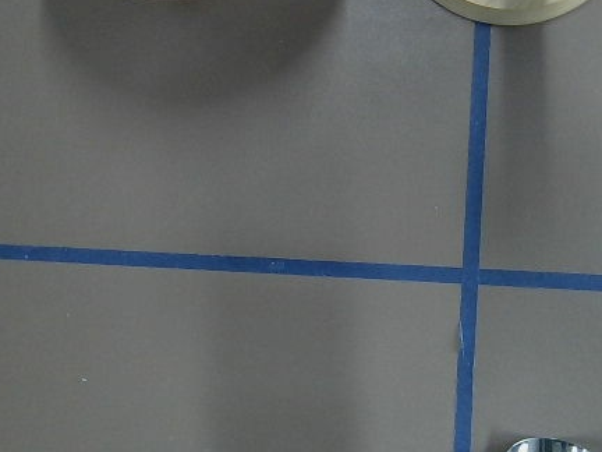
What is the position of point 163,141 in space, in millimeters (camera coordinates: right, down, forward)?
(-89, -55, 426)

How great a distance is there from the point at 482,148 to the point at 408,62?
7.2 cm

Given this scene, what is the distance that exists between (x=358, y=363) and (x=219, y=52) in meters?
0.218

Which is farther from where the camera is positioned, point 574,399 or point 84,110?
point 84,110

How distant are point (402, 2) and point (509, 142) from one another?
0.369 feet

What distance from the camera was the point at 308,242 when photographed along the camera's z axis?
40.5cm

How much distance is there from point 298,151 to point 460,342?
156mm

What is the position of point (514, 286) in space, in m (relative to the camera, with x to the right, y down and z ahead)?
(0.130, 0.037, 0.384)

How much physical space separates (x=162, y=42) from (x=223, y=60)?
43 mm

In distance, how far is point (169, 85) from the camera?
42.9 cm

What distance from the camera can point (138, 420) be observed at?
412 millimetres

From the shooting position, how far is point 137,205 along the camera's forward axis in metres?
0.425

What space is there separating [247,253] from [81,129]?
139 millimetres

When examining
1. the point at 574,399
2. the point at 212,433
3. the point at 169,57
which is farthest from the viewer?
the point at 169,57

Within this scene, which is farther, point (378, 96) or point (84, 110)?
point (84, 110)

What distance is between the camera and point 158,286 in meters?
0.418

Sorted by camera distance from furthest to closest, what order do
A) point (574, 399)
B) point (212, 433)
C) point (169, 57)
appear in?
point (169, 57)
point (212, 433)
point (574, 399)

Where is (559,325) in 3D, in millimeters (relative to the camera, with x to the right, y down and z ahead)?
(155, 60, 377)

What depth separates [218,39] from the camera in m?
0.426

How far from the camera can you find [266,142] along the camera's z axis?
41.5 cm

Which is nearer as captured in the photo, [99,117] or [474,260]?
[474,260]

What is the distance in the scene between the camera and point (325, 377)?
0.396m

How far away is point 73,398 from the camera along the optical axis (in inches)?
16.52
